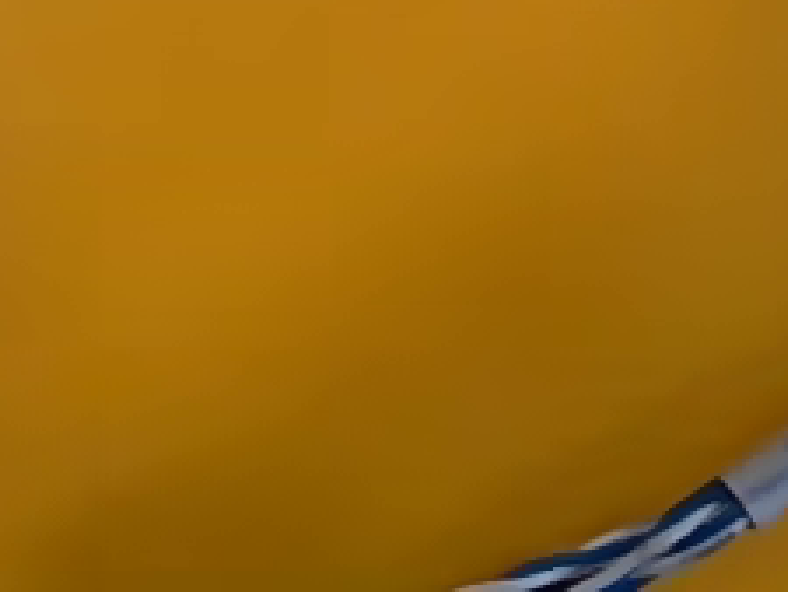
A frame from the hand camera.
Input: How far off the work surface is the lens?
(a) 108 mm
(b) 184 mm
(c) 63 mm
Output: a
